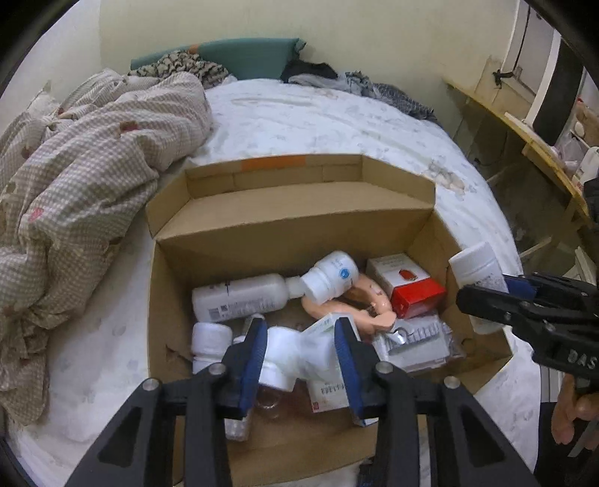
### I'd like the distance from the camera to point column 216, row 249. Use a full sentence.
The distance between the camera and point column 216, row 249 comes out to 19.0 centimeters.

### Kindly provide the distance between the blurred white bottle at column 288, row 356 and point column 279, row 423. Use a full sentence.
The real-world distance between the blurred white bottle at column 288, row 356 and point column 279, row 423 is approximately 8.1 centimeters.

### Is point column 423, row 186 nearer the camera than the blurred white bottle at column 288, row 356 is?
No.

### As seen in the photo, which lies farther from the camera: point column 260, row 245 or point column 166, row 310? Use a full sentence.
Ranking point column 260, row 245 and point column 166, row 310 by depth, the farther comes out as point column 260, row 245.

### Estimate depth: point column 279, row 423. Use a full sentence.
Point column 279, row 423 appears at a camera distance of 18.1 centimeters.

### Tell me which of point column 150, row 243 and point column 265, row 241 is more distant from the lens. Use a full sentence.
Comparing point column 265, row 241 and point column 150, row 243, the more distant object is point column 150, row 243.

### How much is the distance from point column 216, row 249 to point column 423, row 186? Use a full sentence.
Going straight from point column 216, row 249 to point column 423, row 186 covers 23.7 centimeters.

